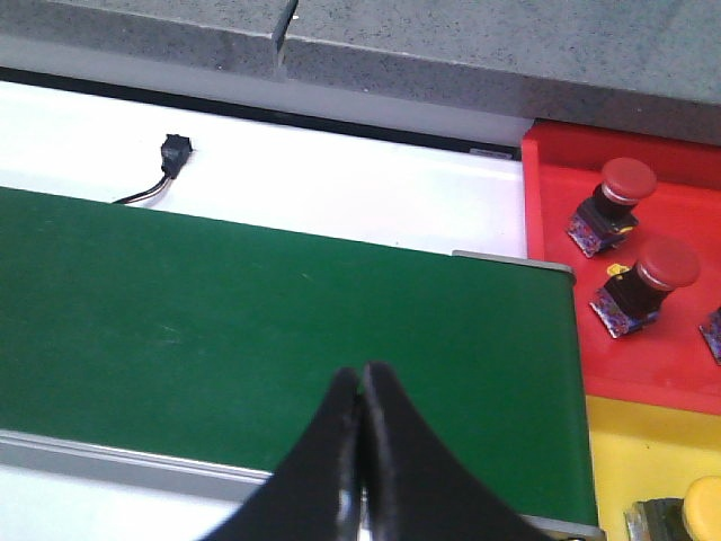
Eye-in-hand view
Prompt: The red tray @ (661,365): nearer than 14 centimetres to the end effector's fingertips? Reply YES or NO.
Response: NO

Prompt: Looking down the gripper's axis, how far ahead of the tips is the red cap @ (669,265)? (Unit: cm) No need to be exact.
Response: 23

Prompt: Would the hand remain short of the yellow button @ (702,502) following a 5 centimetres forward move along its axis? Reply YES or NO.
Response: YES

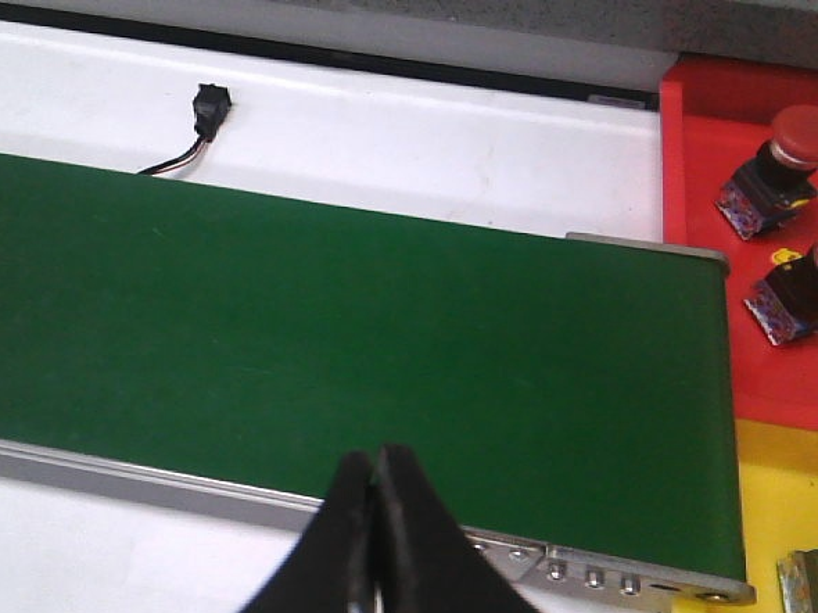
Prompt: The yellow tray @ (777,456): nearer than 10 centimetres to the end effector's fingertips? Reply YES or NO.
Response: NO

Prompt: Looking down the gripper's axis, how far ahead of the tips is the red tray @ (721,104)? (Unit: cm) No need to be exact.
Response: 38

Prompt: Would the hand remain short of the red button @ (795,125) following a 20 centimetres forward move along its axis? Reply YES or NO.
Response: YES

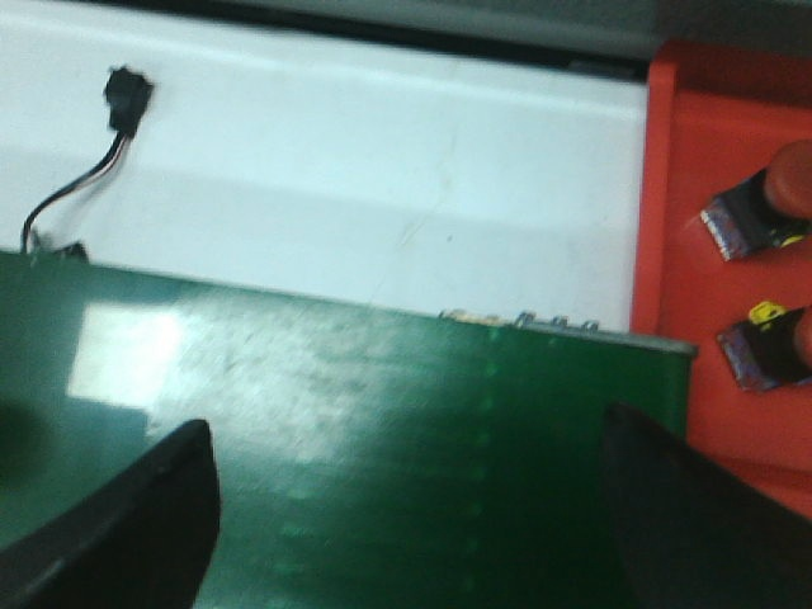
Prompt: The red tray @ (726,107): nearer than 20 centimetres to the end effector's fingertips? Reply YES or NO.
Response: NO

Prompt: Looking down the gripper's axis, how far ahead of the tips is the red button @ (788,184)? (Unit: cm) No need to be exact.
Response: 18

